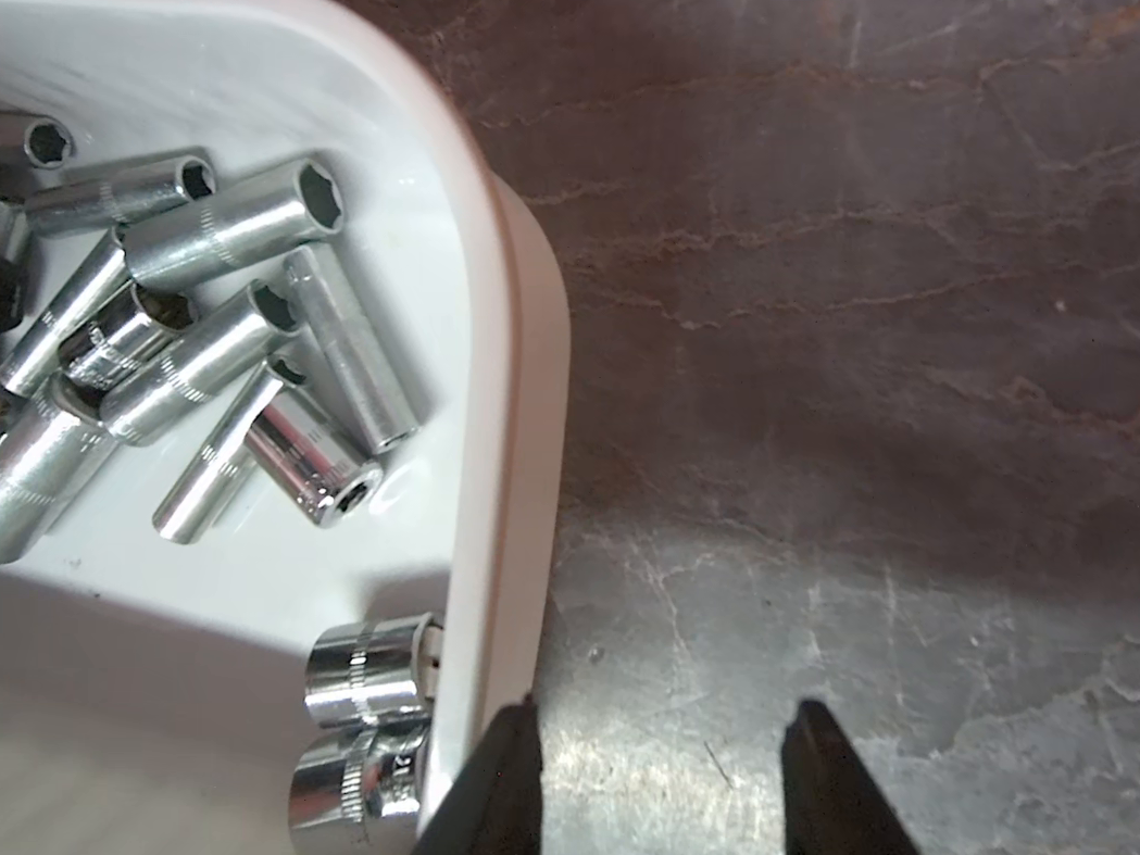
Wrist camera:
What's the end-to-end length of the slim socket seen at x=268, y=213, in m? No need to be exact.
About 0.05 m
